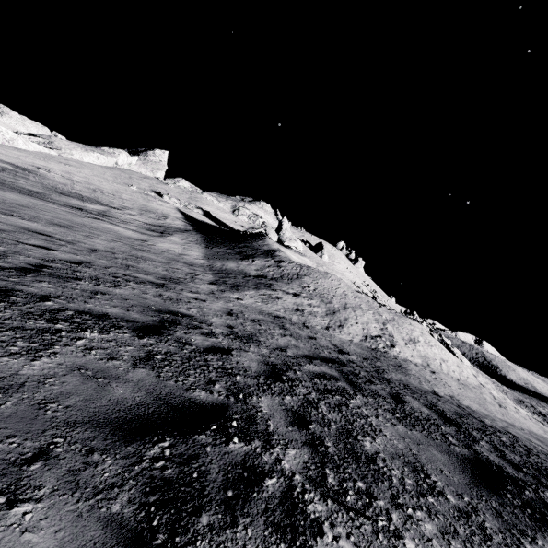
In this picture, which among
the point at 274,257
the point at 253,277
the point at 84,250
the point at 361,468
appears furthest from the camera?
the point at 274,257

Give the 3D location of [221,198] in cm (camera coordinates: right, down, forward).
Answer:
(-927, -1321, 5186)

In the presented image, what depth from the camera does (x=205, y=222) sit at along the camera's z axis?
3557 centimetres

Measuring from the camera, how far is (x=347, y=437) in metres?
3.44

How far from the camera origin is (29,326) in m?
3.13

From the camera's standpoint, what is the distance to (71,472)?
158 centimetres

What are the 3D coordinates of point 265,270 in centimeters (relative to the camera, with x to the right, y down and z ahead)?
(-55, -22, 1883)

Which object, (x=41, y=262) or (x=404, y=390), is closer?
(x=41, y=262)

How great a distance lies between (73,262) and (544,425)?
22231 mm

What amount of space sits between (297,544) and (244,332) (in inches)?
223

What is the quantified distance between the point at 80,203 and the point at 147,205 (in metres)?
10.6

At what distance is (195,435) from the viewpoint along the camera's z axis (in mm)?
2354

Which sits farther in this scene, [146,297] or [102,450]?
[146,297]

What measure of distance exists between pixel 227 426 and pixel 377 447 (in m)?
1.95

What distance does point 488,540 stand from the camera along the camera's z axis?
245cm

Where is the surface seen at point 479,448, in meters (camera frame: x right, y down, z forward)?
(3.50, 2.97, 5.04)

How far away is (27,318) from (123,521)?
9.50 feet

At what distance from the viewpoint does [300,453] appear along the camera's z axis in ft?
8.80

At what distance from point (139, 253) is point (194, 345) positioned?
8.82 m

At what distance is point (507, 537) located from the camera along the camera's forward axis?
2.60 meters

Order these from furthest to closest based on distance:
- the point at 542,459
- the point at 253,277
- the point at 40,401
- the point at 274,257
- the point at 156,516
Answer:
the point at 274,257 → the point at 253,277 → the point at 542,459 → the point at 40,401 → the point at 156,516

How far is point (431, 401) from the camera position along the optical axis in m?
7.60
